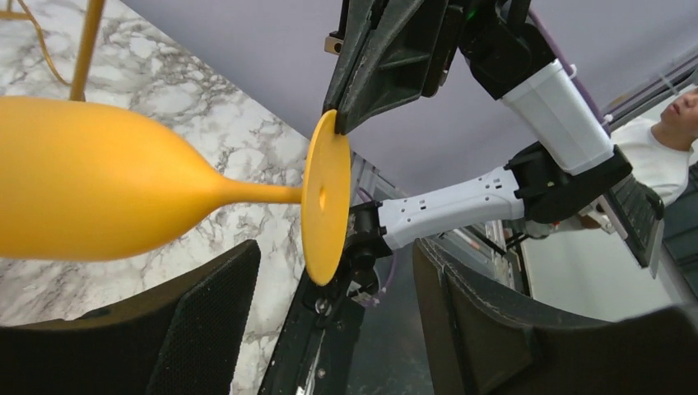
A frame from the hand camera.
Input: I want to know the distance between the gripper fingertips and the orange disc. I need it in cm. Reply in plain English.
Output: The distance separating the orange disc from the fingertips is 2.3 centimetres.
